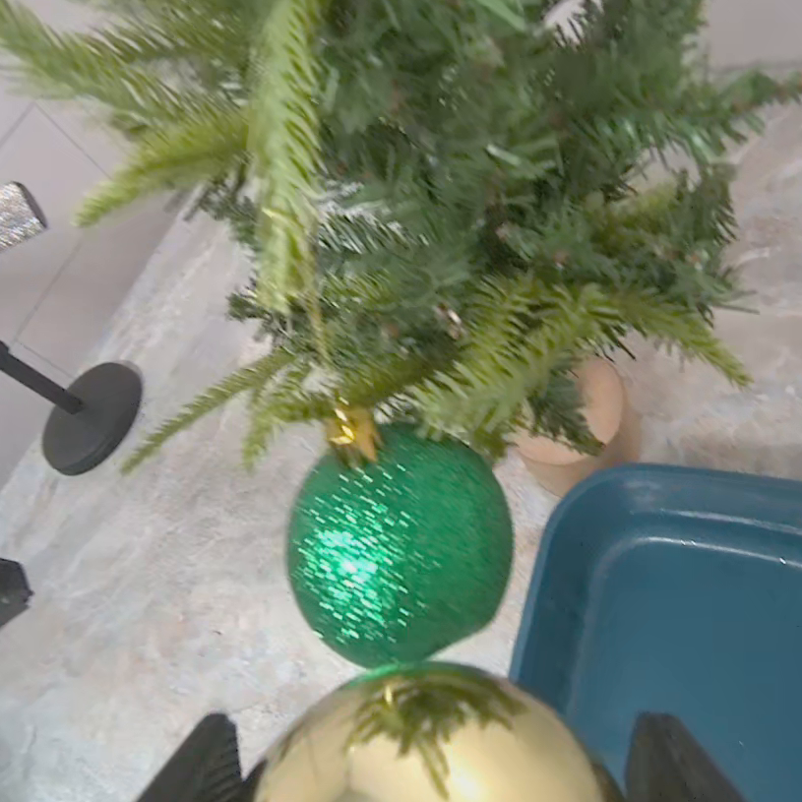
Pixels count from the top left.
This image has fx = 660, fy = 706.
A gripper closing on the glittery green bauble needs an opening of about 5.3 cm.
